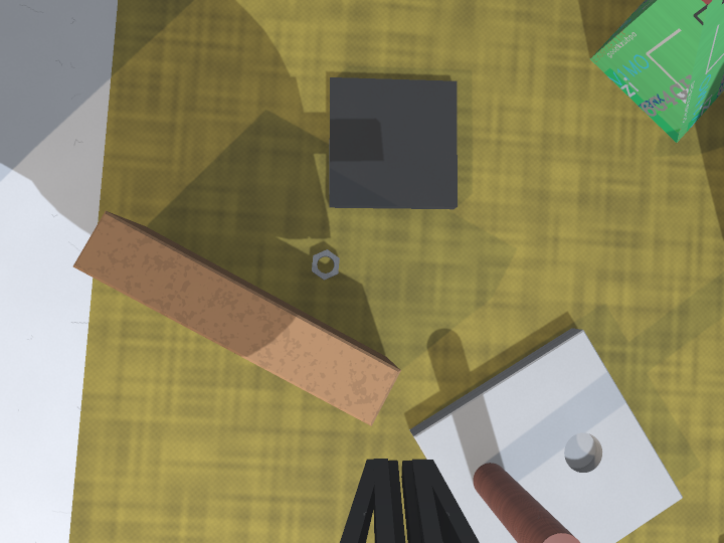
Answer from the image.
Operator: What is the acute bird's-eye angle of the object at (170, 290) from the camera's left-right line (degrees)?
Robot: 29 degrees.
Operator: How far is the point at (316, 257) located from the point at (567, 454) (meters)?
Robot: 0.117 m.
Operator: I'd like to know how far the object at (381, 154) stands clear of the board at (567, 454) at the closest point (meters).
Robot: 0.062 m.
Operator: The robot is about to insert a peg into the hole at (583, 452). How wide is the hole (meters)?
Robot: 0.014 m.
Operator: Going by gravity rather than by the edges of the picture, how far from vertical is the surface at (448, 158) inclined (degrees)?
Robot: 90 degrees.
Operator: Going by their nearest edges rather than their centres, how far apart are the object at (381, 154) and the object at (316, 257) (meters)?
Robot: 0.016 m.
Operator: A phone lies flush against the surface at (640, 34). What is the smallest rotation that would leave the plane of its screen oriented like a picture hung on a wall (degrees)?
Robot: 0 degrees.
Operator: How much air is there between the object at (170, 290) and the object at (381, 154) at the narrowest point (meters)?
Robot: 0.038 m.
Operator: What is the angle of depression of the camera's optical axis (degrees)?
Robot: 85 degrees.
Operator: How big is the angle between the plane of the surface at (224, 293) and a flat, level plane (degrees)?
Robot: 0 degrees.
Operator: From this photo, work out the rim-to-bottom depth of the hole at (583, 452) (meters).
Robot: 0.005 m.
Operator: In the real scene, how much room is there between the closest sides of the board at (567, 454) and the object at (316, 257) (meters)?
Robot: 0.063 m.
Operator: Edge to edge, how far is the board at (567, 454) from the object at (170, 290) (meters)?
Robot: 0.020 m.
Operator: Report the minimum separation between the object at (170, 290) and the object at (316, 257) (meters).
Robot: 0.014 m.
